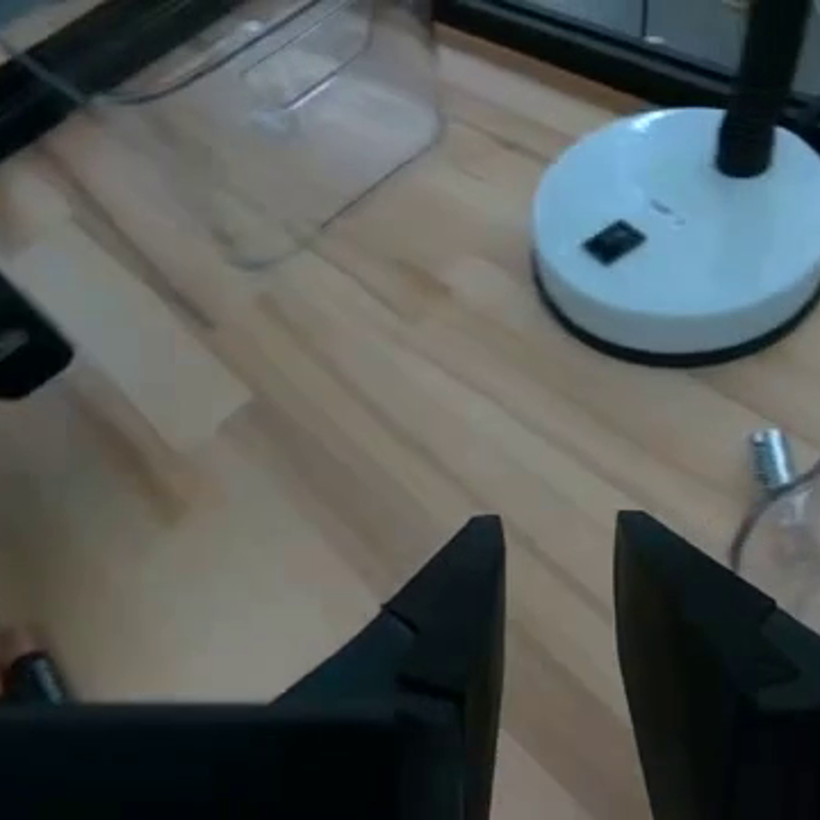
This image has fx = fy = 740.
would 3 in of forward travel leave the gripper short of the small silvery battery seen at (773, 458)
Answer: yes
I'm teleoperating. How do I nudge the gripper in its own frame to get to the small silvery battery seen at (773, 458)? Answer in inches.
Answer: 3.7 right, 2.0 down, 5.5 forward
